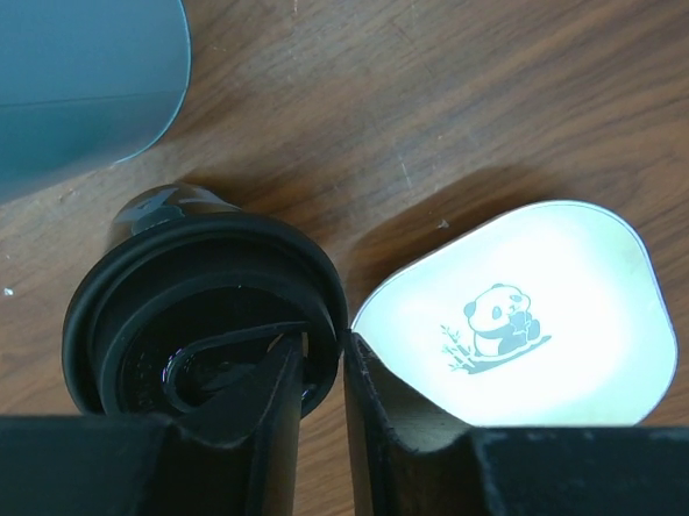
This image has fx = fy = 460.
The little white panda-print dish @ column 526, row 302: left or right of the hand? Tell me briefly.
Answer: Right, as far as I can tell.
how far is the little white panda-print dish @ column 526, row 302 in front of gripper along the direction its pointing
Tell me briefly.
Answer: Roughly 6.8 cm ahead of the tips.
